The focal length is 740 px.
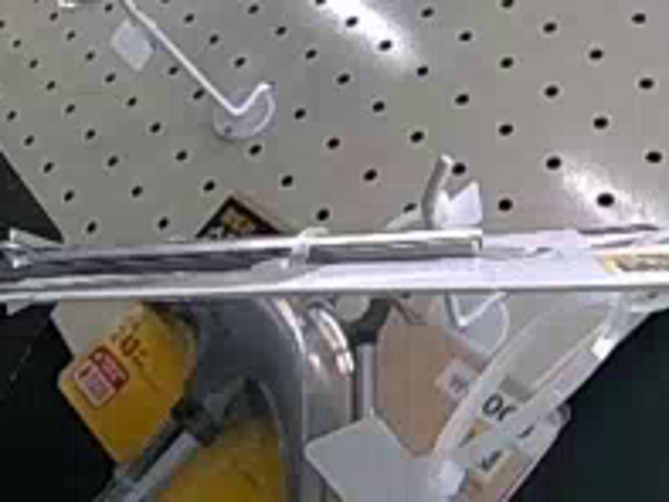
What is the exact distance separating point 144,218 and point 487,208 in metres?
0.17

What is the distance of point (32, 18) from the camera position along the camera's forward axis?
1.593ft

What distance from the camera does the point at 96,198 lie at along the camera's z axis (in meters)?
0.39

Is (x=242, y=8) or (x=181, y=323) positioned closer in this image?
(x=181, y=323)

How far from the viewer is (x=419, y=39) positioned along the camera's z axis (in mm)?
377

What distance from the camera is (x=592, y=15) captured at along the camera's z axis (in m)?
0.35

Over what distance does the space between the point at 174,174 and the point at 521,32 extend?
0.19 metres

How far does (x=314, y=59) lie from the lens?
391mm

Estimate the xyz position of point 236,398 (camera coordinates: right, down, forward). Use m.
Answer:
(-0.027, 0.041, 0.202)

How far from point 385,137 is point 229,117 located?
0.09 m

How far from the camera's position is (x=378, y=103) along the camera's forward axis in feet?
1.19

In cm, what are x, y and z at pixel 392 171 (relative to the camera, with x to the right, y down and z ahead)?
(2.7, -3.6, 33.9)

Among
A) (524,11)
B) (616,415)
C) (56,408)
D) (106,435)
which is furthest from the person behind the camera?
(524,11)

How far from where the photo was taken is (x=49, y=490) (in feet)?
1.04

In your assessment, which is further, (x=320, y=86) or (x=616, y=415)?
(x=320, y=86)

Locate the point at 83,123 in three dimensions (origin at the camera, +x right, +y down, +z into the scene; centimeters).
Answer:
(-14.0, -7.1, 41.9)

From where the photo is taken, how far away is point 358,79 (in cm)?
37.4

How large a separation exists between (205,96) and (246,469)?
9.77 inches

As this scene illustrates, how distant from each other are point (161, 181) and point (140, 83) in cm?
7.6

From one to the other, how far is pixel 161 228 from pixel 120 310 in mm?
44

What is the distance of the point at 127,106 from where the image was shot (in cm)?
41.5

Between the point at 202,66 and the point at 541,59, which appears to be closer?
the point at 541,59

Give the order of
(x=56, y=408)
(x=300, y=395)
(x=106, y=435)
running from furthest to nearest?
1. (x=56, y=408)
2. (x=106, y=435)
3. (x=300, y=395)
